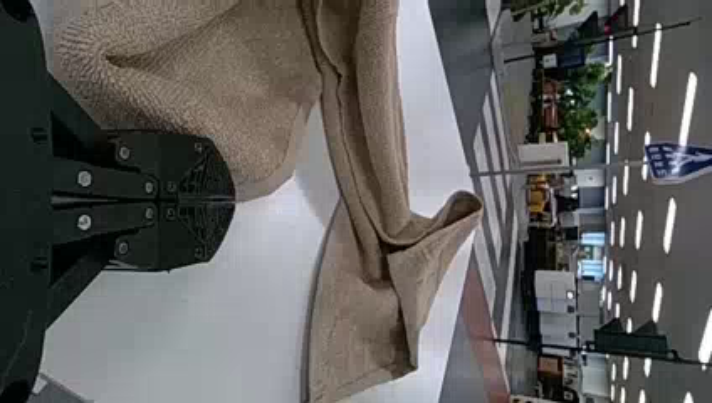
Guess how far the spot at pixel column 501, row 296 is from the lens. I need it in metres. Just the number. 5.79
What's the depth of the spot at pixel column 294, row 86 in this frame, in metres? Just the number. 0.26
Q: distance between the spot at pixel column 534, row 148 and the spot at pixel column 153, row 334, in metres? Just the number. 8.14
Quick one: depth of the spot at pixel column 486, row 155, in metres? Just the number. 5.15
